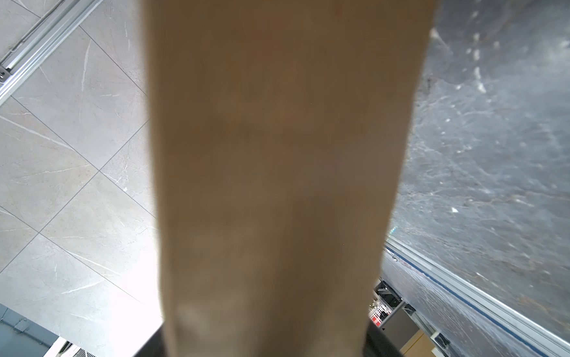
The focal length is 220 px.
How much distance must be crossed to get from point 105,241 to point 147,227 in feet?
0.429

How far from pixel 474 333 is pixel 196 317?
46.6cm

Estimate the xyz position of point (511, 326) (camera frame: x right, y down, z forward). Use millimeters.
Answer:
(230, 141, 238)

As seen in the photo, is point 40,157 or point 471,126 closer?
point 471,126

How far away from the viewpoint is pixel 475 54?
3.33 inches

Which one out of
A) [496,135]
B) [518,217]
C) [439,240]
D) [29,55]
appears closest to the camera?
[496,135]

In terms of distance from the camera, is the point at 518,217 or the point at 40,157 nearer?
the point at 518,217

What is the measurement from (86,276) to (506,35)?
0.975m

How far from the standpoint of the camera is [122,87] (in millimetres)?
599

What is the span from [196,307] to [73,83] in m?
0.789

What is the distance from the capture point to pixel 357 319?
79 mm

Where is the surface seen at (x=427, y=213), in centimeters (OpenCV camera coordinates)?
(12.4, 2.9, 20.0)

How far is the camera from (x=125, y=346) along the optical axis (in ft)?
2.381

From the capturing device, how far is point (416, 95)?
0.383 ft

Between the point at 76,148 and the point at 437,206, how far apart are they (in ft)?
2.746

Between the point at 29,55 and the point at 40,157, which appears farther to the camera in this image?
the point at 40,157

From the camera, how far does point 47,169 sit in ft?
1.891

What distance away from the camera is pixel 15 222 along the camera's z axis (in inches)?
22.60

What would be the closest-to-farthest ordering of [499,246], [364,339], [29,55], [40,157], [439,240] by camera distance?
[364,339] < [499,246] < [439,240] < [29,55] < [40,157]

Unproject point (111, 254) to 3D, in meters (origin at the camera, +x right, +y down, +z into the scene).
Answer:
(-0.563, 0.230, 0.661)

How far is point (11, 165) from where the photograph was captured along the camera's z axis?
0.551 metres

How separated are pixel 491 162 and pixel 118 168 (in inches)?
31.35

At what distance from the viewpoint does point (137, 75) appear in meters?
0.605
